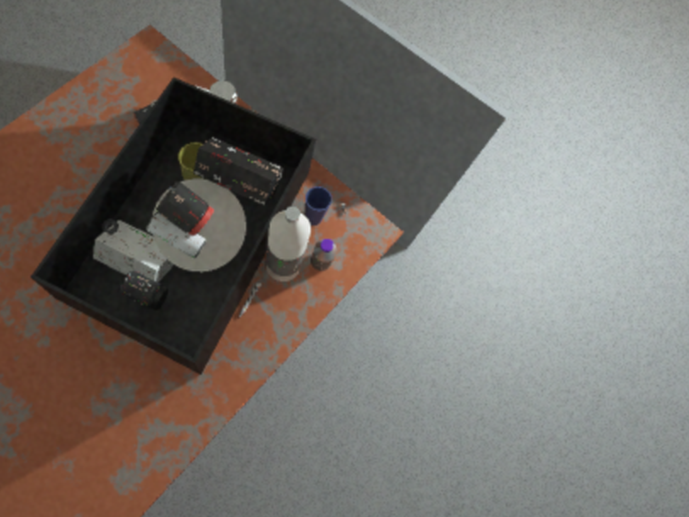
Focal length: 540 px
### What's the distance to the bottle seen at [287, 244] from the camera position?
Roughly 3.7 feet

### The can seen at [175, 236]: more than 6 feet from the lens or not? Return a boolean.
False

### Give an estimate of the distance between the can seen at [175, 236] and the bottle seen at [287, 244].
Roughly 0.9 feet

